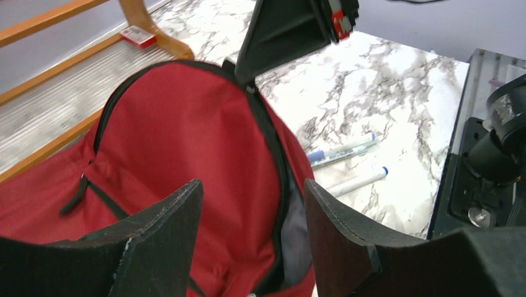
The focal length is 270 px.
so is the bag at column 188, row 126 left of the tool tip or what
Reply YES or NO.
YES.
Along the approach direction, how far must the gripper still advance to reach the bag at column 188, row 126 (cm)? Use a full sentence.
Looking down the gripper's axis, the fingertips are behind the bag at column 188, row 126 by 12.5 cm.
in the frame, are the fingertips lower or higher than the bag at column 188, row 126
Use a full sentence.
The fingertips are lower in the frame.
